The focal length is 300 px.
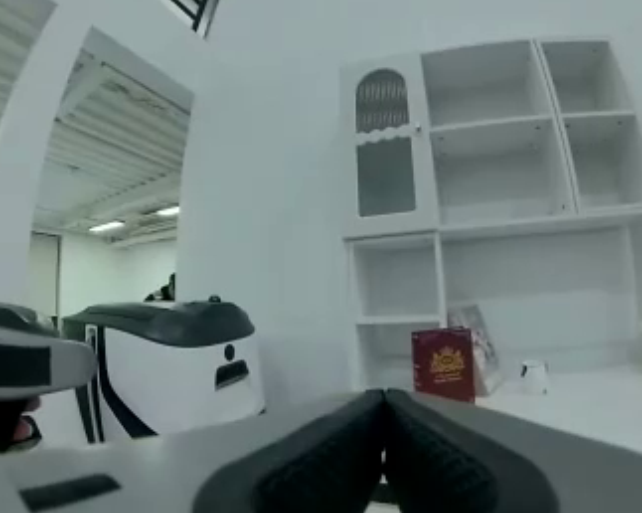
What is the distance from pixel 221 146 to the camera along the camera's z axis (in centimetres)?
162.2

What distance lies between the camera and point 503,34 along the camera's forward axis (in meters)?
0.96

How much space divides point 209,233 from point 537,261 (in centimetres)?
153.1

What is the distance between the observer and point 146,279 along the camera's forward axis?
5563 mm

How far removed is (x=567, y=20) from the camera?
0.82 m

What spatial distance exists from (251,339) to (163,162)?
3.06 m

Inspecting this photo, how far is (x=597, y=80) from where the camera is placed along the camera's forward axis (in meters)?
0.72

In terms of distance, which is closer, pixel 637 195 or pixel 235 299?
pixel 637 195

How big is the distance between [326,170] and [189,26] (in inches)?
65.05

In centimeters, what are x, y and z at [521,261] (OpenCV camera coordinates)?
(70.7, 2.4, 91.0)

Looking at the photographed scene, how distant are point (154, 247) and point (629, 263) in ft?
21.05

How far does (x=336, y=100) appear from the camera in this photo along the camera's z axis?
4.287ft

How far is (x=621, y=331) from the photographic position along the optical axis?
0.71 meters

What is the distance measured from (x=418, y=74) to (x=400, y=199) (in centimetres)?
45.7

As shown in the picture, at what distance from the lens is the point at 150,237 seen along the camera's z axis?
5408 millimetres

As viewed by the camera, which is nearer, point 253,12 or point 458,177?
point 458,177

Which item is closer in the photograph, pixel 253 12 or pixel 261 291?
pixel 261 291

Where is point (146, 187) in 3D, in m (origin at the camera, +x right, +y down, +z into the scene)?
(-2.431, -0.905, 3.937)

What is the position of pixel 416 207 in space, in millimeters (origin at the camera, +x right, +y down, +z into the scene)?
(280, -145, 846)

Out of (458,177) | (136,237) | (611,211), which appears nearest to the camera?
(611,211)

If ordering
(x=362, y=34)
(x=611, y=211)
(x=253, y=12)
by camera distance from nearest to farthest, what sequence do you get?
(x=611, y=211)
(x=362, y=34)
(x=253, y=12)

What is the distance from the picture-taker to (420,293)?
1066 mm

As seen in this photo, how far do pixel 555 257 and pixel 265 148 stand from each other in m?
1.38
